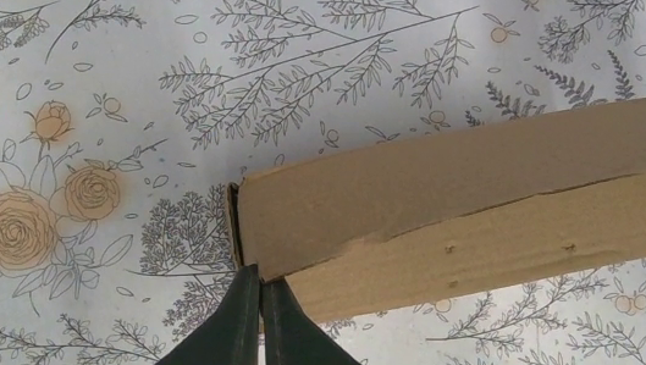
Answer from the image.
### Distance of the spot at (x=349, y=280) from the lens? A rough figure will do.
18 cm

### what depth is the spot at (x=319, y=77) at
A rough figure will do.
27 cm

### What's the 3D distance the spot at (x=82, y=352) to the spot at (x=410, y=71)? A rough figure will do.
22 cm

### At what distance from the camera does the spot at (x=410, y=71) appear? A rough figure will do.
28 cm

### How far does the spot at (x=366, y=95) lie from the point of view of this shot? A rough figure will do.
28 cm

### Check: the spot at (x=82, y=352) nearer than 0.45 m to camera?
Yep

